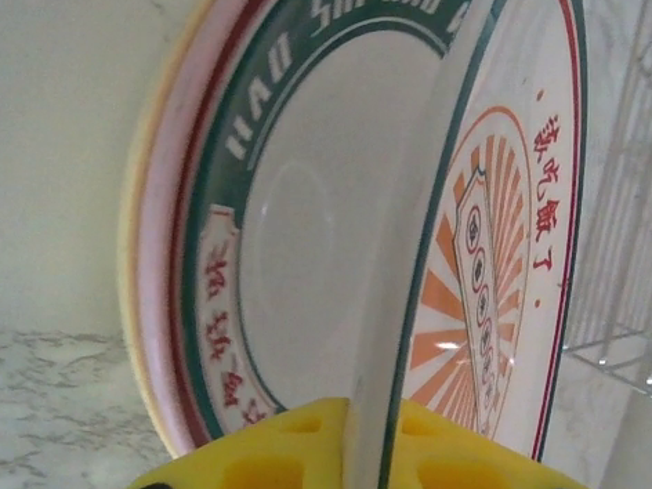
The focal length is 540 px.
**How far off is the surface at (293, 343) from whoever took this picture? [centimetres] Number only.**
17.1

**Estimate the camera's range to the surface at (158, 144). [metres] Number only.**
0.102

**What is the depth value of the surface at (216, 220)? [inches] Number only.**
4.8

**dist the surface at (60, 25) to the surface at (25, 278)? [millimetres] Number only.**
56

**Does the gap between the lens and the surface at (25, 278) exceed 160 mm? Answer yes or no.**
No.

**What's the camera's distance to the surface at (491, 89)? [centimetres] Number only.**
12.6

